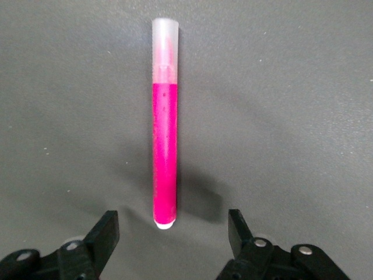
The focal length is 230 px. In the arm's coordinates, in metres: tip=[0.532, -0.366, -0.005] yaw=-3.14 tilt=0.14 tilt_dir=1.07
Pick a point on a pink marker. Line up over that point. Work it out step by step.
Pink marker: at (165, 151)
Where the gripper would land: (175, 222)
Error right in the image: about -0.003 m
Error up in the image: about 0.059 m
Image right, in the arm's axes = (cos(yaw), sin(yaw)) = (cos(-3.14), sin(-3.14)) = (-1.000, -0.002)
Image up, in the arm's axes = (-sin(yaw), cos(yaw)) = (0.002, -1.000)
Move = error right * image right + error up * image up = -0.003 * (-1.000, -0.002) + 0.059 * (0.002, -1.000) = (0.003, -0.059) m
Goal = tip + move = (0.532, -0.366) + (0.003, -0.059) = (0.535, -0.425) m
Distance to move = sqrt(0.003^2 + (-0.059)^2) = 0.059 m
Lined up to begin with (within 0.02 m)? 0.059 >= 0.02, so no
